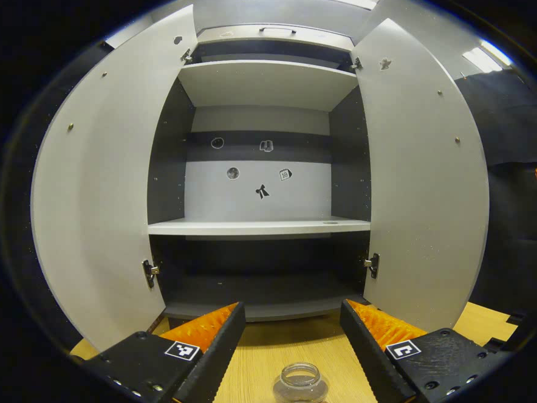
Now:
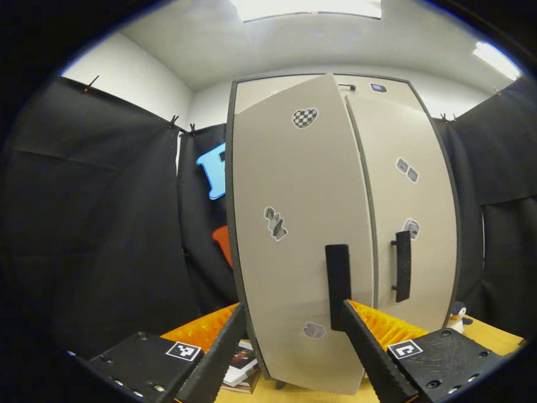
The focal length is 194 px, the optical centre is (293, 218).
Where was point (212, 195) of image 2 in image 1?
hidden
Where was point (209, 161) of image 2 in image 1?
hidden
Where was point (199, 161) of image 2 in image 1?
hidden
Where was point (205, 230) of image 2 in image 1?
hidden
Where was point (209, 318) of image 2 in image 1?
on the gripper
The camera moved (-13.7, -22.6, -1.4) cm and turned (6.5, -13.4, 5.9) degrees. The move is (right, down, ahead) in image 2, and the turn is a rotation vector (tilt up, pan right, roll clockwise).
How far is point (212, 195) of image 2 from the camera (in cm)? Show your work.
Match in image 1: hidden, so can't triangulate
Estimated depth ≈ 94.6 cm
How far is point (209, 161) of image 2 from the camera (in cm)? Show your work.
Match in image 1: hidden, so can't triangulate
Estimated depth ≈ 94.9 cm
